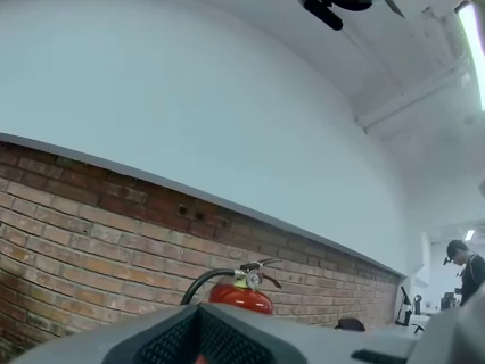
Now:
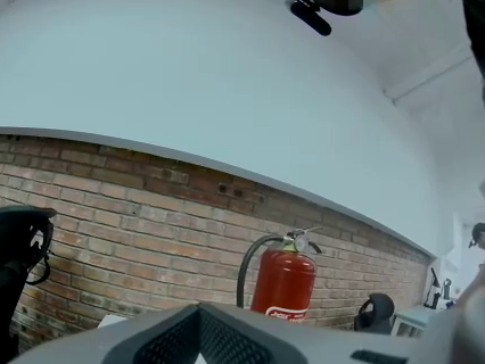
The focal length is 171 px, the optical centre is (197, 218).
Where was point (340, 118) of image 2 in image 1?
[310, 144]
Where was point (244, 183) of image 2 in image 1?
[206, 206]
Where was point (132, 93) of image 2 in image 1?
[95, 104]
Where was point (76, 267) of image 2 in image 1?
[23, 285]
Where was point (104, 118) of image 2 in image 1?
[62, 128]
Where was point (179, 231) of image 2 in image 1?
[133, 254]
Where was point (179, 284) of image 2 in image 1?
[131, 312]
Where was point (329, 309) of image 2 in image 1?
hidden
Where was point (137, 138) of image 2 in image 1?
[92, 151]
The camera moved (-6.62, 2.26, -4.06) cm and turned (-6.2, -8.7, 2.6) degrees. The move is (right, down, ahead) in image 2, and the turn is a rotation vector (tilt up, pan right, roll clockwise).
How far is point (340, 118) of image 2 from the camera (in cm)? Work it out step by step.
Match in image 1: (310, 144)
Lens distortion: too large to triangulate
Depth by eye ≈ 70.8 cm
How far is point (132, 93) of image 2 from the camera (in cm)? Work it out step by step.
Match in image 1: (95, 104)
Lens distortion: too large to triangulate
Depth by eye ≈ 54.7 cm
